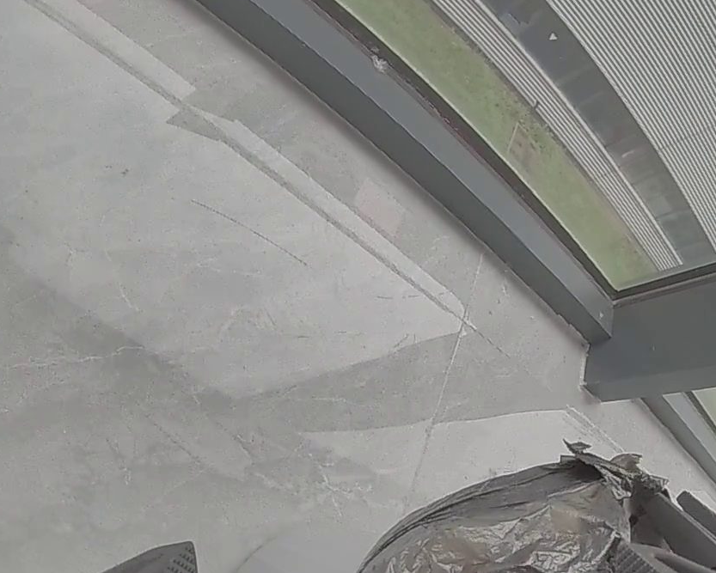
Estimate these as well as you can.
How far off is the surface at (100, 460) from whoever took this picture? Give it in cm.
28.2 cm.
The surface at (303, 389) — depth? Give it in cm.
38.3 cm.
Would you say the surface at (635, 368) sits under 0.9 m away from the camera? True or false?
True.
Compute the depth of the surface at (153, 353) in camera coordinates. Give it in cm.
32.5 cm.
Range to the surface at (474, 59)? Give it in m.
0.479 m.
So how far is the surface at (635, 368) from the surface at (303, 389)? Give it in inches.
18.5 in.
